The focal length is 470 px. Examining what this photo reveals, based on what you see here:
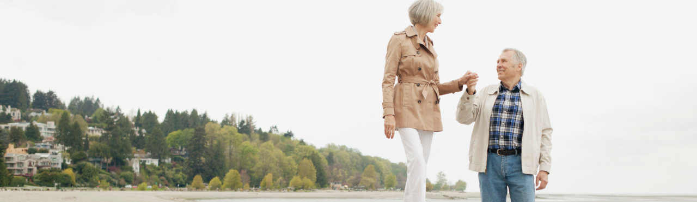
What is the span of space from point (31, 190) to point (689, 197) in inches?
2777

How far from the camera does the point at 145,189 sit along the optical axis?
223ft

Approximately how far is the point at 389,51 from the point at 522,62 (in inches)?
45.9

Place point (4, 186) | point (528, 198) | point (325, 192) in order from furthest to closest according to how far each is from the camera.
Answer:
1. point (325, 192)
2. point (4, 186)
3. point (528, 198)

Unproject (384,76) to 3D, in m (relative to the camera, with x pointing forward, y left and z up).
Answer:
(4.18, -0.32, 0.22)

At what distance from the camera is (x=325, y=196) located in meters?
59.6

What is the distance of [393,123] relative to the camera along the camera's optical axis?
394 centimetres

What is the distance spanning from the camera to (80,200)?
98.7 feet

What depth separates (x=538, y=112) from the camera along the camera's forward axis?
3910mm

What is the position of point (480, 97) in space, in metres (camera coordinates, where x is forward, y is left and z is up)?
(4.12, -1.17, 0.03)

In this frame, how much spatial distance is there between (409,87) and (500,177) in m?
1.08

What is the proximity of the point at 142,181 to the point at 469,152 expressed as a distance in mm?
78990

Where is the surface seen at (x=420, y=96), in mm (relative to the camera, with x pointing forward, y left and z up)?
(4184, -646, 41)

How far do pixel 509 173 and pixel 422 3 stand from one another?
5.52 ft

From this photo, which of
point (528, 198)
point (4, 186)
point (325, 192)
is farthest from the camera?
point (325, 192)

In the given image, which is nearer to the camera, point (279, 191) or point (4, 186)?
point (4, 186)

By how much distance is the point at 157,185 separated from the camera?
69750 millimetres

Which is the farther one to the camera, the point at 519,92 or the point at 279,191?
the point at 279,191

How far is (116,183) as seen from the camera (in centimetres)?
7294

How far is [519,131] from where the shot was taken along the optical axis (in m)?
3.87

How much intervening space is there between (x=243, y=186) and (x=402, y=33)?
79292mm

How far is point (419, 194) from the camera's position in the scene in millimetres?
3979
